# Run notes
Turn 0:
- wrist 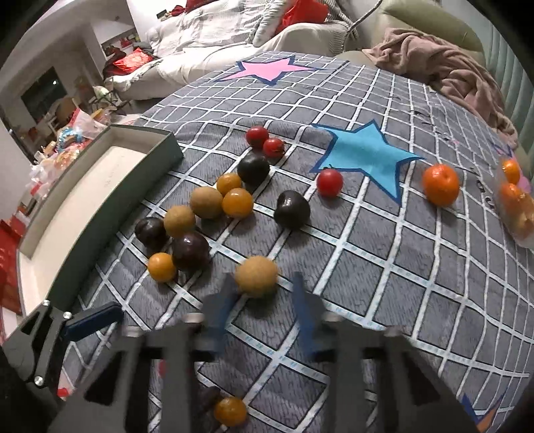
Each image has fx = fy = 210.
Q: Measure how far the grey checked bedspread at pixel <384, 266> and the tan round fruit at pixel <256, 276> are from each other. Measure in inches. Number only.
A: 3.5
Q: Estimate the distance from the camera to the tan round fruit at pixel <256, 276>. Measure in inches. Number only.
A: 4.4
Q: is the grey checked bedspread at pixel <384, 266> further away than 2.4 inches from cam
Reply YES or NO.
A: YES
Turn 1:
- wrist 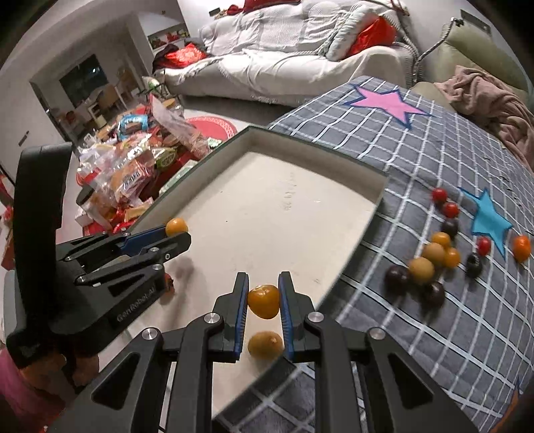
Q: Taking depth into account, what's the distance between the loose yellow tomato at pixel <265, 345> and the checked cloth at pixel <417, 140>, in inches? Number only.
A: 14.8
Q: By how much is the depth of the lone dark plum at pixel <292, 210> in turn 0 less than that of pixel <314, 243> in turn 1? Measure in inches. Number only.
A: 2.3
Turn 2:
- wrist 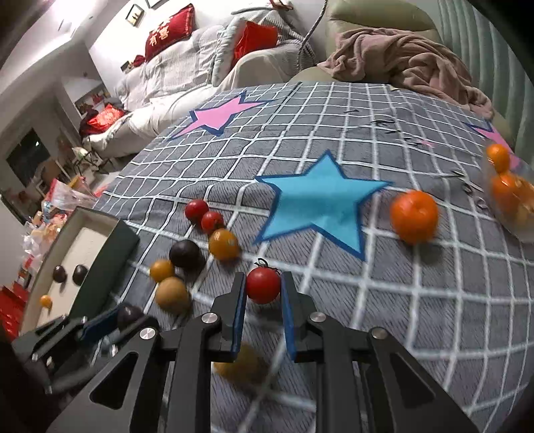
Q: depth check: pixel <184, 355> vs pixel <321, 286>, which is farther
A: pixel <321, 286>
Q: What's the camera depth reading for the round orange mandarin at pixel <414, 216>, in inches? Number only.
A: 4.2
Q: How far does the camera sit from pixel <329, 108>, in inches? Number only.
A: 11.0
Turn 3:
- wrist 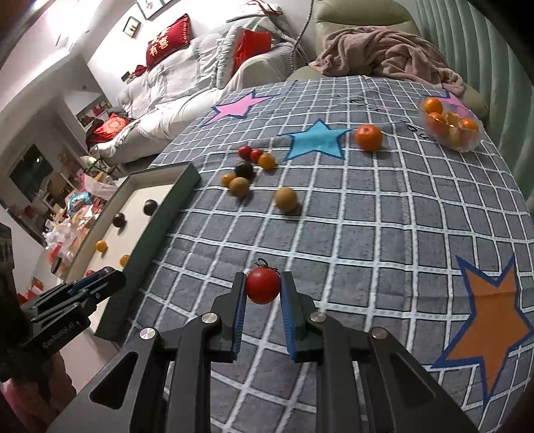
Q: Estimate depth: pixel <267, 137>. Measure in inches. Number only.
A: 13.1
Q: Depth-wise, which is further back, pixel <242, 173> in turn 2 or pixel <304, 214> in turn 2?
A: pixel <242, 173> in turn 2
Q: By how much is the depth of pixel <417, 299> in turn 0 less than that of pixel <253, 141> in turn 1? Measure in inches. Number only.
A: 7.2
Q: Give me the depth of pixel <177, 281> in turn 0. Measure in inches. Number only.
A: 5.4
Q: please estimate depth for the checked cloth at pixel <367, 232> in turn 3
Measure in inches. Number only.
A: 6.9
